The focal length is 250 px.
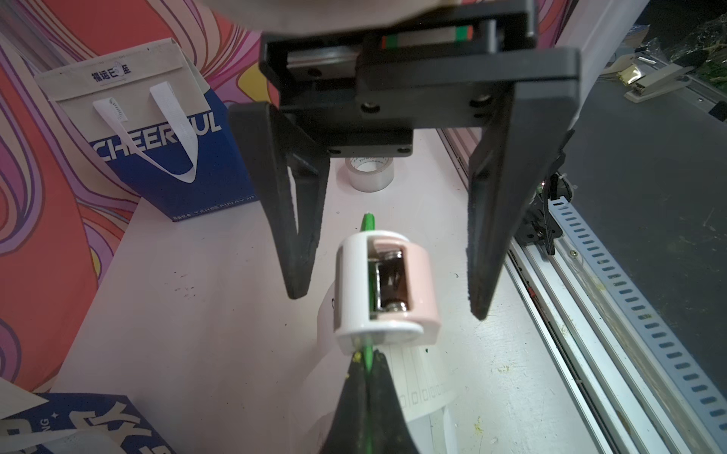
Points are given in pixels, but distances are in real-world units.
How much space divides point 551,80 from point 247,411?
423mm

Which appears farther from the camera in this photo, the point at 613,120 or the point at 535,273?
the point at 613,120

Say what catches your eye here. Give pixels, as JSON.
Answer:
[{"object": "white lined receipt slip", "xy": [426, 386]}]

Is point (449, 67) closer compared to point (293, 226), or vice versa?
point (449, 67)

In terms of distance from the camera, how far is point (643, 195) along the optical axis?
1.421 feet

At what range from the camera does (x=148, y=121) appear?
1.294ft

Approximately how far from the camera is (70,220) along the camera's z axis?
46.2 cm

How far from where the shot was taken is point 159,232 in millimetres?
524

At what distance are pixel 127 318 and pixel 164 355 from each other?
0.363 feet

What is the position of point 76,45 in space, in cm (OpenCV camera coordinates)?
(-51.9, -29.9, 45.6)

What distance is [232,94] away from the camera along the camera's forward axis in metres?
0.555

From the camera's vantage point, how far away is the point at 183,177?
44.1 centimetres

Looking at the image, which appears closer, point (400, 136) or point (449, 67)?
point (449, 67)

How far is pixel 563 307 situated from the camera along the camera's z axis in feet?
1.164

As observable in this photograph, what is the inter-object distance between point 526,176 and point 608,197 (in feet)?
1.666

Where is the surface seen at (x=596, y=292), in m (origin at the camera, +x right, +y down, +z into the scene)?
(0.328, 0.091, 0.359)

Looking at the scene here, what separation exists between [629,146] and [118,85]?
88.3 cm

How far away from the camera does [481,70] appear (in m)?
0.085
